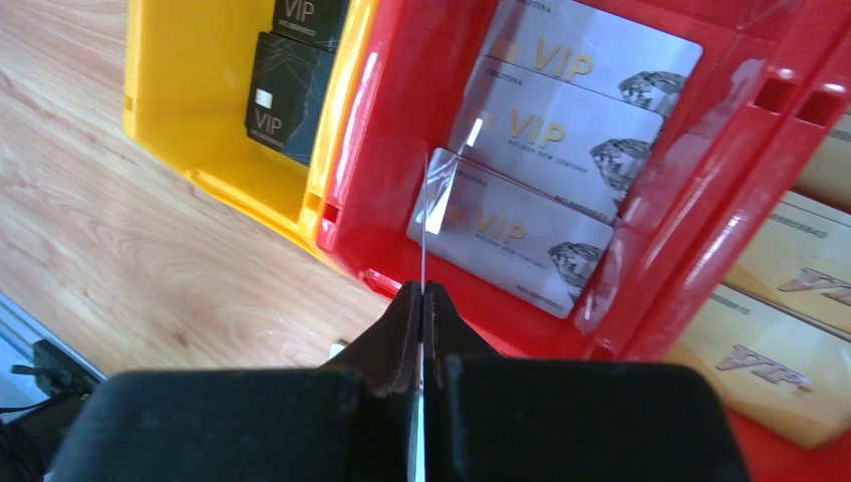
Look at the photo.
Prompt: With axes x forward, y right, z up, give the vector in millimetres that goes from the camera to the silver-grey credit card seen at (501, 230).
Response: [217, 40, 4]

